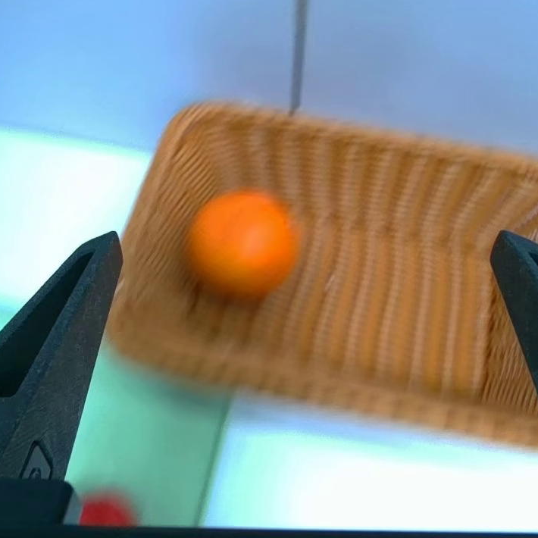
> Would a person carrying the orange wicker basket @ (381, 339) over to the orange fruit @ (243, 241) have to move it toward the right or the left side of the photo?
left
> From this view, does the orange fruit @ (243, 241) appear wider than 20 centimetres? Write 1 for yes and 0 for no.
0
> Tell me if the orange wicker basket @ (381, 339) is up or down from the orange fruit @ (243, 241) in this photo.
down
